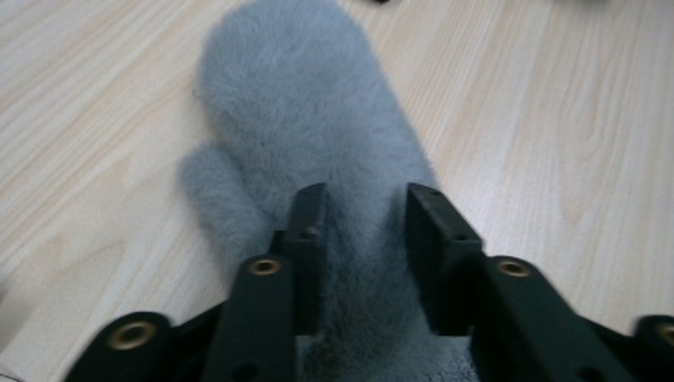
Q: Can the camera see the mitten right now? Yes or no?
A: Yes.
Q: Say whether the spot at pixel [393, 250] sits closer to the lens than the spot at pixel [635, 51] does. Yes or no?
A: Yes.
